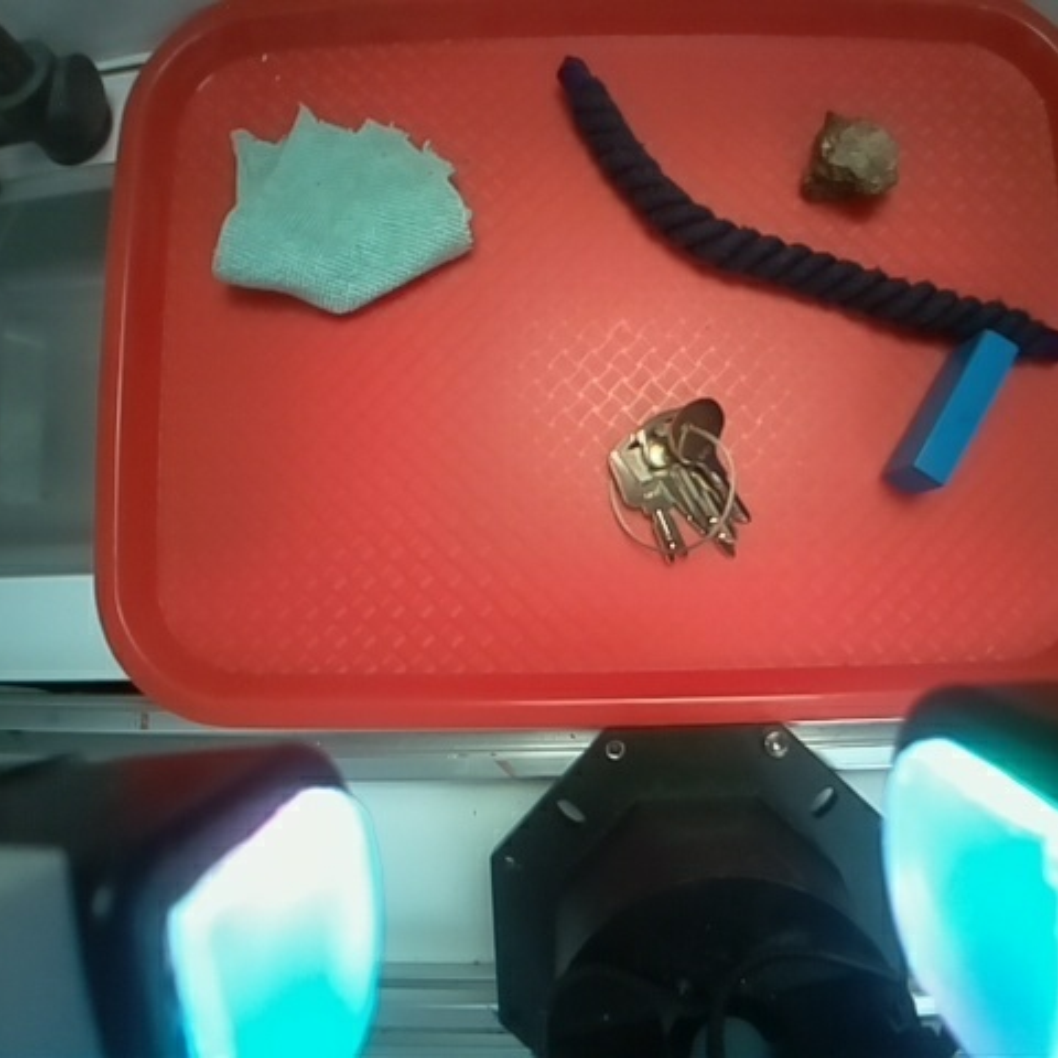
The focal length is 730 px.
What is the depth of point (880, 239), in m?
0.295
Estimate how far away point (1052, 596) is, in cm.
29.4
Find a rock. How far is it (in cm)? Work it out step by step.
Pixel: (851, 157)
Edges: (813, 154), (897, 172)
Apparent size = √((897 - 813)² + (172 - 154)²) = 86 px
Real size ≈ 3.3 cm
Distance from the camera = focal length × real size / apparent size = 730 × 3.3 / 86 = 28.0 cm
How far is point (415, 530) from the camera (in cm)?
29.4
